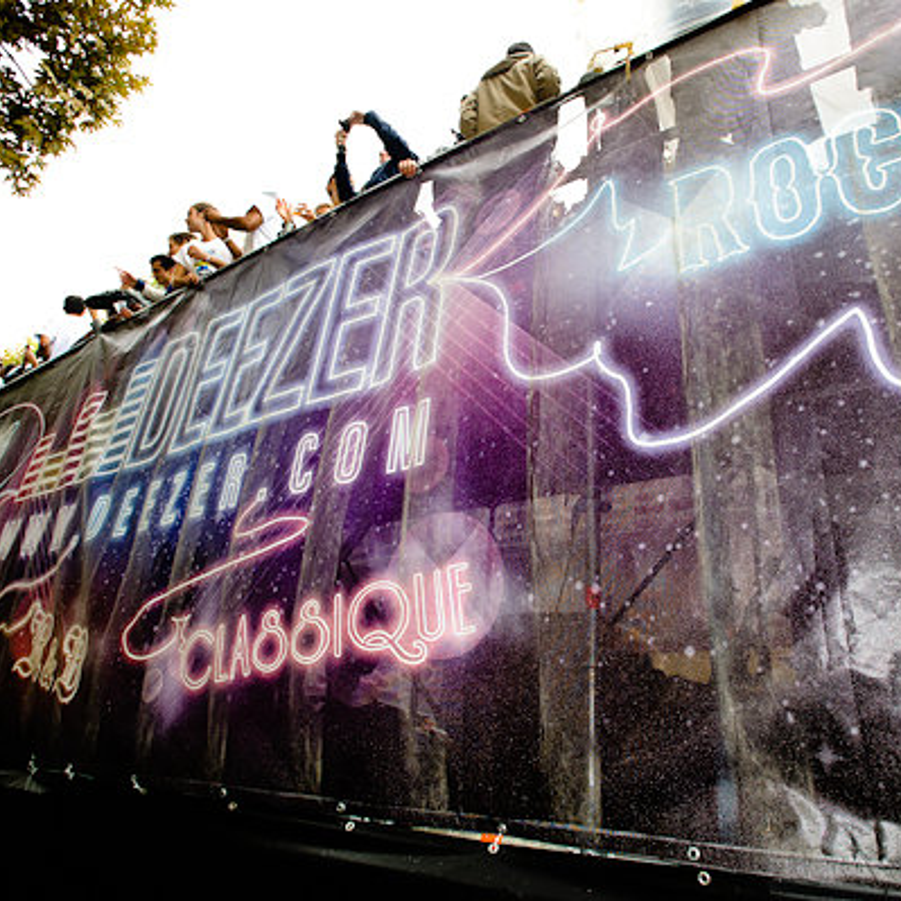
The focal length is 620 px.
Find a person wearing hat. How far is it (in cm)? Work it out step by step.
Pixel: (509, 91)
Edges: (459, 129), (547, 62)
Size in the image = √((547 - 459)² + (129 - 62)²) = 111 px
Actual size ≈ 58.0 cm
Depth = focal length × actual size / size in the image = 620 × 58.0 / 111 = 324.0 cm
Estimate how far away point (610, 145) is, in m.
2.606
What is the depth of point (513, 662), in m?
2.118
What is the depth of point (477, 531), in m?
2.326
